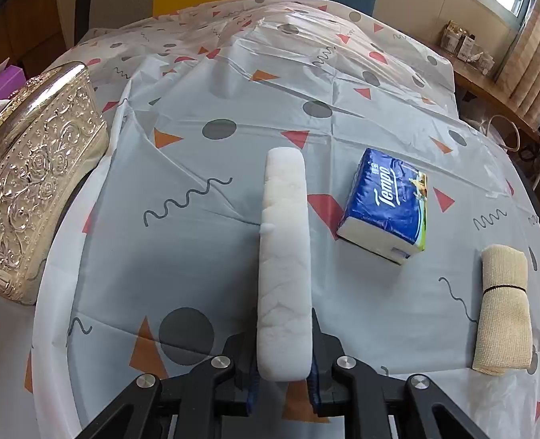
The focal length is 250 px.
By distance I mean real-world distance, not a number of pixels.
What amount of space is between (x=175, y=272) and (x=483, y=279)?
0.223 m

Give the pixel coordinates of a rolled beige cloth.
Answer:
(503,309)

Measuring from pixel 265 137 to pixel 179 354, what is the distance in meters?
0.175

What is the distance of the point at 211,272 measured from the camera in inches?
5.33

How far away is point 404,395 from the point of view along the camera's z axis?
0.057m

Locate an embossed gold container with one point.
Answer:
[28,186]

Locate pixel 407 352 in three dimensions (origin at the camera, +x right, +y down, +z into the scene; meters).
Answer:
(0.081, 0.076, 0.112)

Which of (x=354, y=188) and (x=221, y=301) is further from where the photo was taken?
(x=354, y=188)

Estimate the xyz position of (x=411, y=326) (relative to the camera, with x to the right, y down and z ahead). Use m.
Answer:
(0.086, 0.063, 0.121)

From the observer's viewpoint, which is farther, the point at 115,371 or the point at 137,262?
the point at 137,262

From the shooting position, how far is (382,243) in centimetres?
13.6

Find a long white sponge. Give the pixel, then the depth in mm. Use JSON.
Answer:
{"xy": [284, 250], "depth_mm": 87}

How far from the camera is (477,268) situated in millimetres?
146

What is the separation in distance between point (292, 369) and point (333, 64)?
34.2cm

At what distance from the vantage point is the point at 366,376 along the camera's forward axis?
65 mm

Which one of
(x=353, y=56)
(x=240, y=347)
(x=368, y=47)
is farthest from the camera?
(x=368, y=47)

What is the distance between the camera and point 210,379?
65mm

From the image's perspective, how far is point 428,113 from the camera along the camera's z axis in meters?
0.268

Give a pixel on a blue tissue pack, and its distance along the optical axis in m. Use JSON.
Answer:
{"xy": [388, 205], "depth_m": 0.136}

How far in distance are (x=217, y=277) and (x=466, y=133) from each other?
37.6cm

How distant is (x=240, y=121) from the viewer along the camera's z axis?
0.215 m
